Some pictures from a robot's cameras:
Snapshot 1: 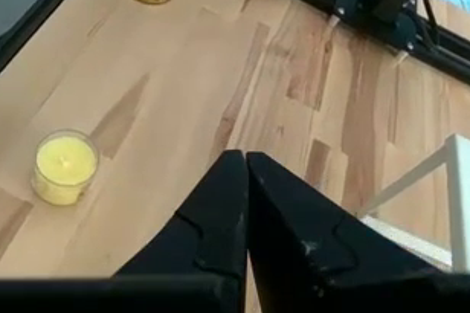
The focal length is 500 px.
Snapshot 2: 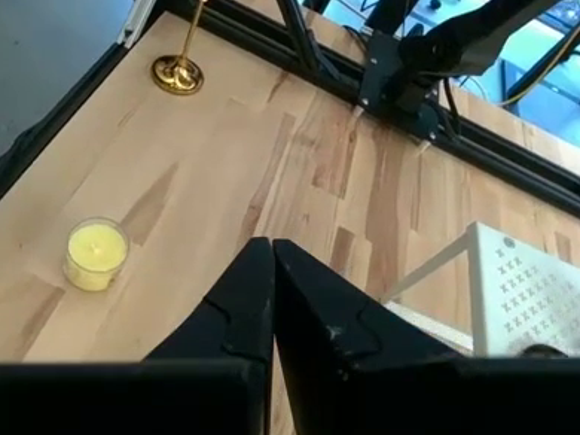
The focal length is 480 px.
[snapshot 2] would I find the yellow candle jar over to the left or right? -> left
